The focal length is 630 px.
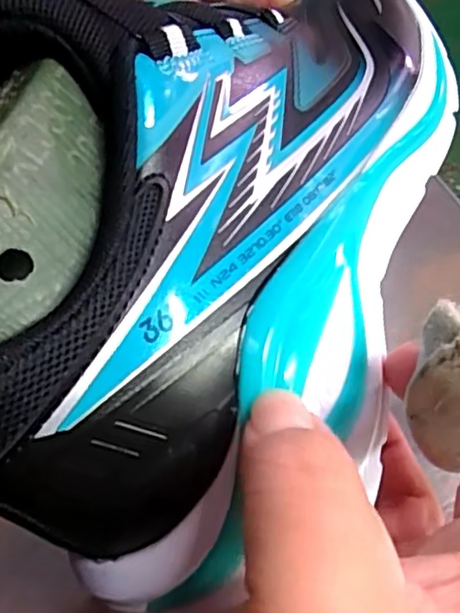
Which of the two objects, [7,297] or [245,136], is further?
[245,136]

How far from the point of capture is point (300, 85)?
0.182 meters

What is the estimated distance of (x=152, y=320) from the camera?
136 millimetres

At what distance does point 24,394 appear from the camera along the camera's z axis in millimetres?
125

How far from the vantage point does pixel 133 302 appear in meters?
0.134

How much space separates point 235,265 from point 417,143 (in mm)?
88

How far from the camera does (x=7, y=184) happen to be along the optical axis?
13.0cm

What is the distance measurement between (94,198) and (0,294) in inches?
1.15

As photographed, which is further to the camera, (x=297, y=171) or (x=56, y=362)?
(x=297, y=171)

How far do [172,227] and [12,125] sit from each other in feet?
0.133

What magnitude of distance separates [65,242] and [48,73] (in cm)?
4.2

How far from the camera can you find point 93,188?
14.2cm

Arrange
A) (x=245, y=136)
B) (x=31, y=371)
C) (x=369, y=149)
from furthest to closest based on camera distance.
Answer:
(x=369, y=149), (x=245, y=136), (x=31, y=371)

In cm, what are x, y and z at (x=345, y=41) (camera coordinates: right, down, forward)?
(3.9, -9.0, 20.1)

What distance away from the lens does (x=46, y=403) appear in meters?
0.127

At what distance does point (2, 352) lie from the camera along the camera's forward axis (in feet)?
0.405

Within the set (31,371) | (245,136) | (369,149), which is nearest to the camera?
(31,371)

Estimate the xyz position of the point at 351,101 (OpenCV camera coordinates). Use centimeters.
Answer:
(3.7, -6.3, 18.3)

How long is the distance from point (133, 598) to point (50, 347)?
0.060m

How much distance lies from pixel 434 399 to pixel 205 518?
5.7 centimetres

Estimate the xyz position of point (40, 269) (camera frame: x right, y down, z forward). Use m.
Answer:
(-0.039, -0.008, 0.134)

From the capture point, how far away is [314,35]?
0.657 ft
